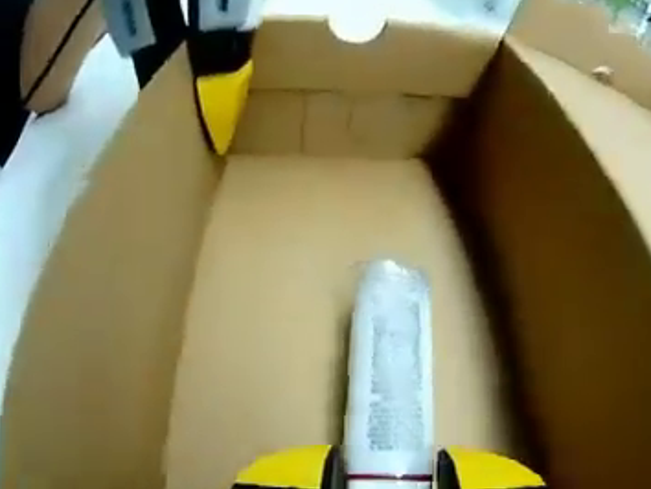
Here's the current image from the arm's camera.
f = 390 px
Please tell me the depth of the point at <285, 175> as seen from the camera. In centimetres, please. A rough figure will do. 22
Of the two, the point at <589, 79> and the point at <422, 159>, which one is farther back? point at <422, 159>
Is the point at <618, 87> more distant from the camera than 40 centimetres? no
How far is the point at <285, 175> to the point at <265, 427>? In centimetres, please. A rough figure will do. 14
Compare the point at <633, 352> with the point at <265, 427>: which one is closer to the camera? point at <633, 352>
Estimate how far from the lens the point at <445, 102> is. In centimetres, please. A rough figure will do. 20
